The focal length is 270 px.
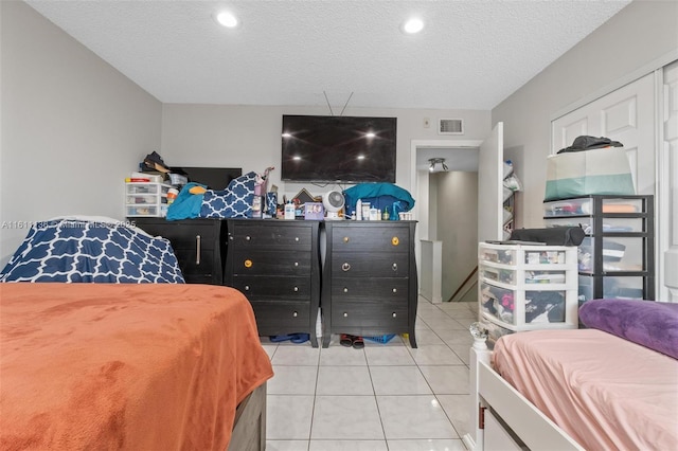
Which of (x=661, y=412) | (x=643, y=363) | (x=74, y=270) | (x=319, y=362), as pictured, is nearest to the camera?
(x=661, y=412)

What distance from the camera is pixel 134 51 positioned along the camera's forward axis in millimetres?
2143

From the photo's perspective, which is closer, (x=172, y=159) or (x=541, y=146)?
(x=541, y=146)

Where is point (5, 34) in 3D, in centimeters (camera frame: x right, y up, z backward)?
(-196, 112, -158)

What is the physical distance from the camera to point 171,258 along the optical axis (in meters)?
2.16

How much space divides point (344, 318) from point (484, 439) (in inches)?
52.4

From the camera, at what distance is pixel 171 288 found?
113 cm

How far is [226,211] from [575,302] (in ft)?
8.31

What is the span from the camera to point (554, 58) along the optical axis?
2213mm

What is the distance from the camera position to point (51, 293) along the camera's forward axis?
3.36 feet

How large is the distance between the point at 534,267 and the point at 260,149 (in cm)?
269

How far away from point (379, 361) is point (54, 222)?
2.44 m

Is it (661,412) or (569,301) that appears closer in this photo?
(661,412)

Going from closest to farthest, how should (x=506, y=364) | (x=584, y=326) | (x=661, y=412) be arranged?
(x=661, y=412), (x=506, y=364), (x=584, y=326)

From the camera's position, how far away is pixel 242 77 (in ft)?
8.11

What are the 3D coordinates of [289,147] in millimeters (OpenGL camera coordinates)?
(-521, 823, -2840)

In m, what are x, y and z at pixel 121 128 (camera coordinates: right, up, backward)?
(-1.98, 0.88, -2.44)

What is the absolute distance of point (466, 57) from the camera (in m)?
2.16

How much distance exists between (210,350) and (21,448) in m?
0.44

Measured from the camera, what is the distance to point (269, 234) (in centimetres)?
240

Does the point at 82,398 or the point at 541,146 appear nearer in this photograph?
the point at 82,398

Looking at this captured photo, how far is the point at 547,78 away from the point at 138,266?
11.7 feet

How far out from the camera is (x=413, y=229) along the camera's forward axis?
237cm
